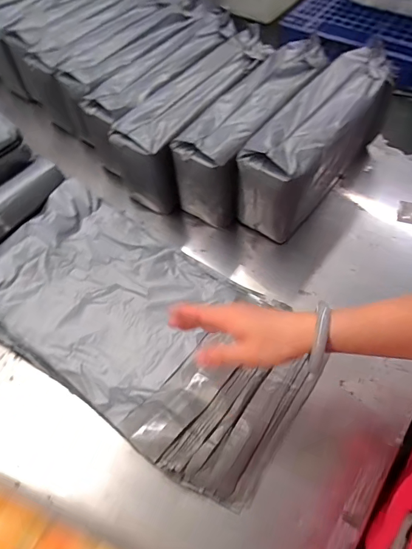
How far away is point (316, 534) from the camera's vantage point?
417 millimetres

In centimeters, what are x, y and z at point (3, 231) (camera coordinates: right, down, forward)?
(-30.6, -6.6, 61.2)

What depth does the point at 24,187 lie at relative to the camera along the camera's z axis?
62.5cm

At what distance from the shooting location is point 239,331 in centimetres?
38.5

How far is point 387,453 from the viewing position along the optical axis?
462 millimetres

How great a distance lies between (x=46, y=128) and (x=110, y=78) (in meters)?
0.289

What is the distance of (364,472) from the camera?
447 millimetres

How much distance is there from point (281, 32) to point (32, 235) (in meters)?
2.144

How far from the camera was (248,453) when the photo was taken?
18.04 inches

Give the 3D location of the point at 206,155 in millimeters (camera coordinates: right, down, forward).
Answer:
(1, -158, 535)

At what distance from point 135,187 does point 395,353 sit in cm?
45.4

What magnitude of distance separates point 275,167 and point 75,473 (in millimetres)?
438

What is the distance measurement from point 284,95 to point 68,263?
1.323 feet

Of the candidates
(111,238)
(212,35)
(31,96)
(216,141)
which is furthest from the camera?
(31,96)

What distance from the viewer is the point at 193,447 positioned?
0.442 meters

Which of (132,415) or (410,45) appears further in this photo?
(410,45)

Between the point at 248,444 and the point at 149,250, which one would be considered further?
the point at 149,250

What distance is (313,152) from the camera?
21.33 inches

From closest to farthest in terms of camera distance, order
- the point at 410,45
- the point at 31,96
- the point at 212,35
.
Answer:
the point at 212,35 < the point at 31,96 < the point at 410,45

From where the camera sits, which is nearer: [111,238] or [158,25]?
[111,238]

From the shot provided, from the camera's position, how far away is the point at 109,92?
0.610 m

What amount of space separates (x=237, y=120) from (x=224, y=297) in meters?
0.251

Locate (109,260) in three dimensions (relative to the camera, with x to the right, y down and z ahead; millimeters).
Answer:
(-142, -21, 595)
